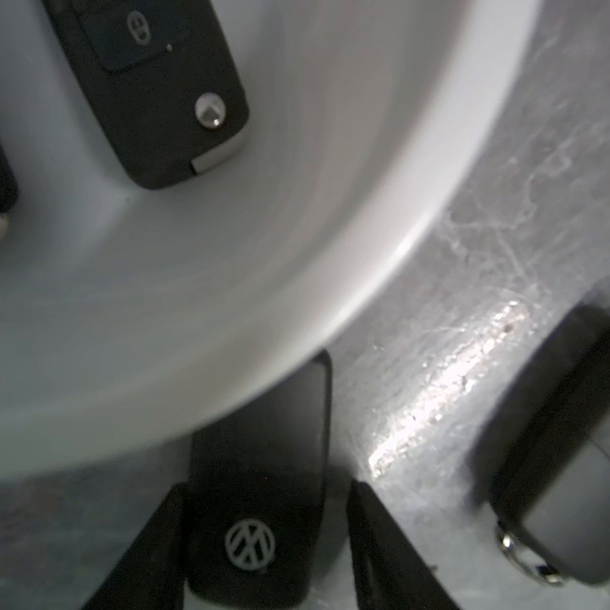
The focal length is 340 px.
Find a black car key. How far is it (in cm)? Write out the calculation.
Pixel: (258, 464)
Opposite edges: (189, 472), (325, 483)
Apparent size = sqrt((325 - 189)^2 + (483 - 472)^2) = 136 px
Physical size: about 3.2 cm
Depth = focal length * physical size / apparent size = 340 * 3.2 / 136 = 8.0 cm
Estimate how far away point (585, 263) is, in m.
0.092
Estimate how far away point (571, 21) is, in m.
0.089
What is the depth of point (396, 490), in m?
0.095
